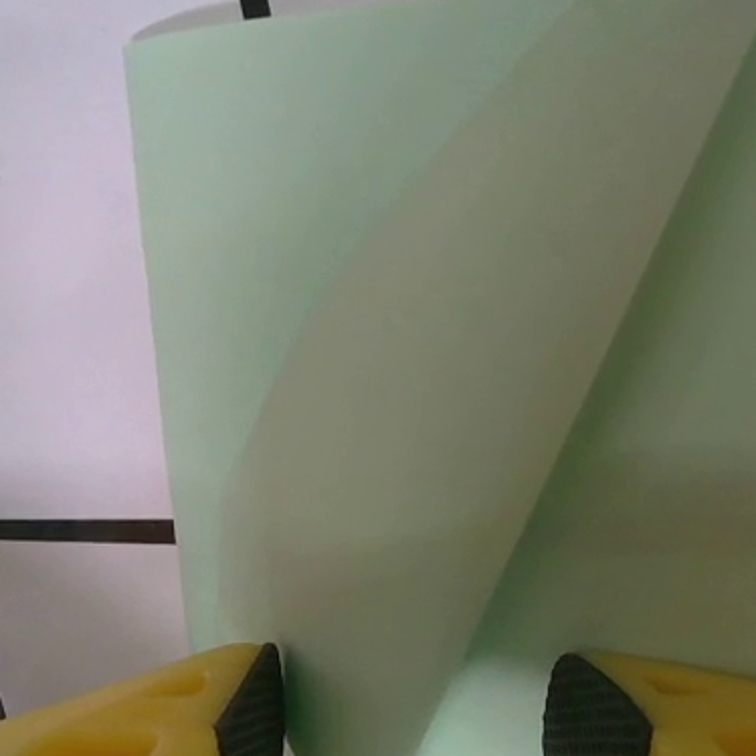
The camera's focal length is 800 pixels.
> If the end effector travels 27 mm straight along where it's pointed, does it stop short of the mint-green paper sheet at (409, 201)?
no
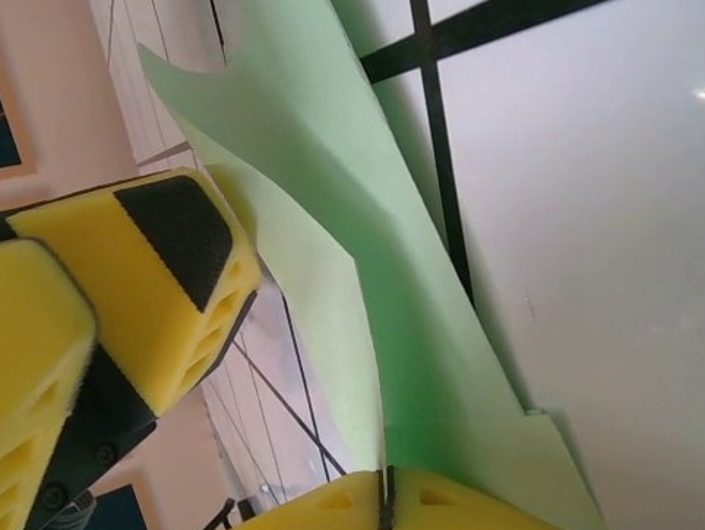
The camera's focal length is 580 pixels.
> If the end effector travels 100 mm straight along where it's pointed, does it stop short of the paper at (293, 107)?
no
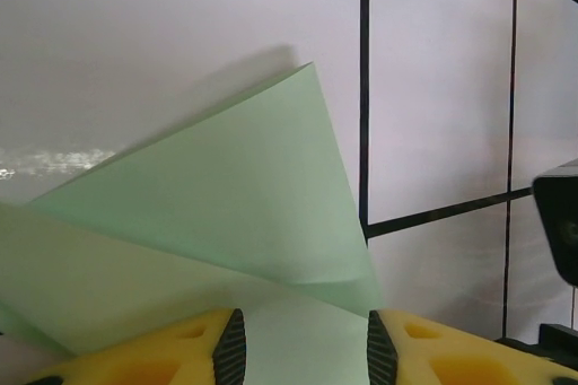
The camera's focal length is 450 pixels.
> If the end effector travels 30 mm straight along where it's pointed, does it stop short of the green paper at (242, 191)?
no
